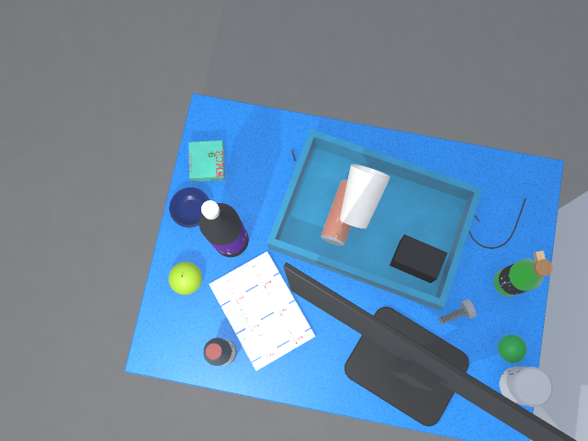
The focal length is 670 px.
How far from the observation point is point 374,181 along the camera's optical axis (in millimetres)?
1314

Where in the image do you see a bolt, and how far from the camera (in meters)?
(462,311), 1.379 meters

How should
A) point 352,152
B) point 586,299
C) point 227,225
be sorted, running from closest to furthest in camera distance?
point 227,225 → point 352,152 → point 586,299

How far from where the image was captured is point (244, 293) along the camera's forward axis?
141.6cm

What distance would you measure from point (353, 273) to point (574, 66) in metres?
1.279

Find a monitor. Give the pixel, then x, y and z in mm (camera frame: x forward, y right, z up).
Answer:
[416, 365], at (1113, 204, -241)

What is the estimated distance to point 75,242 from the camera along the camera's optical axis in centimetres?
208.6

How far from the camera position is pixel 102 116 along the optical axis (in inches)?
85.36

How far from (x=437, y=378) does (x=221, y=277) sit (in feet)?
1.714

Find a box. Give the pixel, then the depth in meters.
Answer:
[207, 161], 1.458 meters

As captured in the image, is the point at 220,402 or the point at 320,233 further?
the point at 220,402

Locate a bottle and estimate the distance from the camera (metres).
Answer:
[220, 352], 1.261 metres

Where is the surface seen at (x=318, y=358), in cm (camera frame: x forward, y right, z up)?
(139.4, 5.1, -28.7)

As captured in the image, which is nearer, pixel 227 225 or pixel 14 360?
pixel 227 225

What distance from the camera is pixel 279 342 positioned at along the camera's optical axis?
4.570ft

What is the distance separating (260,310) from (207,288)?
12.5 cm

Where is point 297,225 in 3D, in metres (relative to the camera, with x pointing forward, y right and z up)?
(1.450, 0.007, -0.011)

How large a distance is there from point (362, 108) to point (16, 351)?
129.0cm

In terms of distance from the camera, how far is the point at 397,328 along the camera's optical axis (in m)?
1.392

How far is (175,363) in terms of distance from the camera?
55.17 inches

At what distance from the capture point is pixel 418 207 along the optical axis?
4.759 ft
